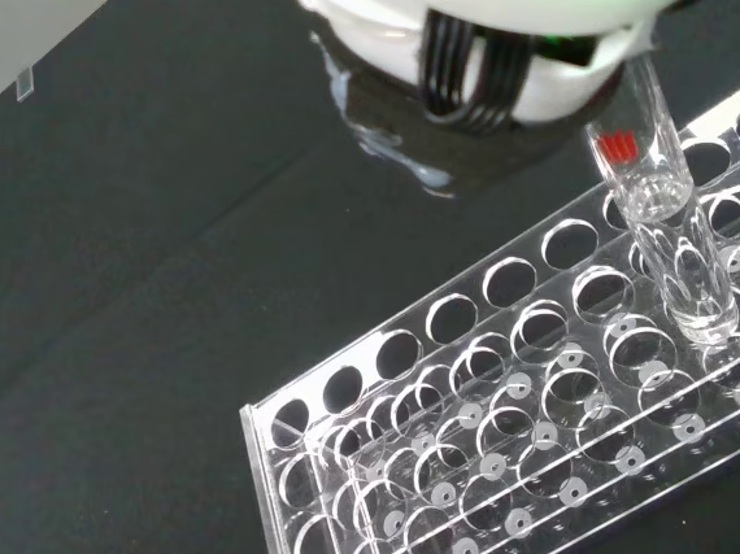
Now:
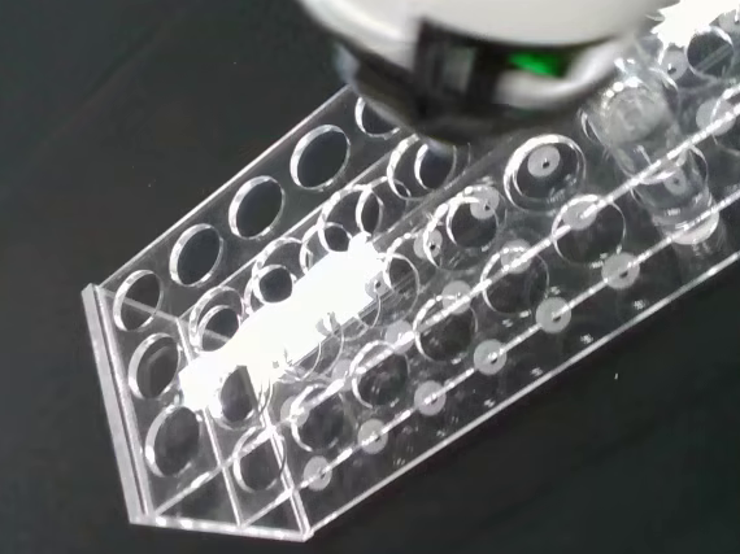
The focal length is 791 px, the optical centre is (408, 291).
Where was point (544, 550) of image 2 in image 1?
out of view
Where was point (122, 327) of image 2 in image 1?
[274, 444]
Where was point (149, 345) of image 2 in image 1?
[297, 462]
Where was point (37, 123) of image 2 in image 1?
[163, 244]
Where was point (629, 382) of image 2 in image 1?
[695, 526]
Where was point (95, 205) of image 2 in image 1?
[214, 322]
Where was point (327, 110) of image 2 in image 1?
[458, 281]
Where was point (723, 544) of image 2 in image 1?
out of view
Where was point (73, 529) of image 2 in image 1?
out of view
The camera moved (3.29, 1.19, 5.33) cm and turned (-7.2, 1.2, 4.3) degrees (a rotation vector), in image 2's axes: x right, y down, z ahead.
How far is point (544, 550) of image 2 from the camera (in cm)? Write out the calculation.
In image 1: out of view, so can't triangulate
Depth by eye ≈ 22.8 cm
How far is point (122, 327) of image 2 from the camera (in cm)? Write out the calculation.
In image 1: (274, 444)
Lens distortion: small
Corrected for the turn = (274, 444) rotated by (7.2, -1.2, -4.3) degrees = (267, 353)
Parallax in x = 267 - 122 = 145 px
Pixels from centre = 267 - 408 = -141 px
Depth = (focal length * move right - pixels from centre * move ahead) / parallax = (791 * 3.29 - (-141) * 5.33) / 145 = (2602.39 - (-751.53)) / 145 = 3353.92 / 145 = 23.1 cm
